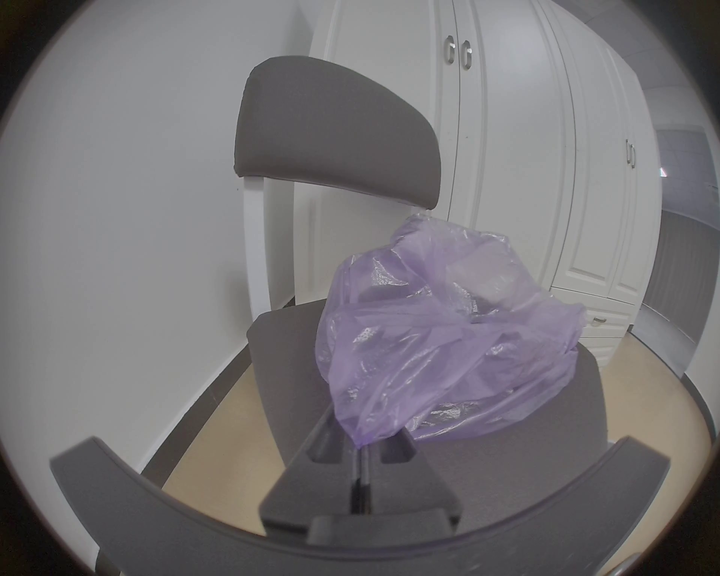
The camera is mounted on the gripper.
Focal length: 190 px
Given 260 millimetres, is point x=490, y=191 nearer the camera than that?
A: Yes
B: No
B
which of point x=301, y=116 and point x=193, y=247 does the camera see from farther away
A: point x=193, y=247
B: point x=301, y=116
A
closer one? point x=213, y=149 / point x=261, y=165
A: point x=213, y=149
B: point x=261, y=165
B
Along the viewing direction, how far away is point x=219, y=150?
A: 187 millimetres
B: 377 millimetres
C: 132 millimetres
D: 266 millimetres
B
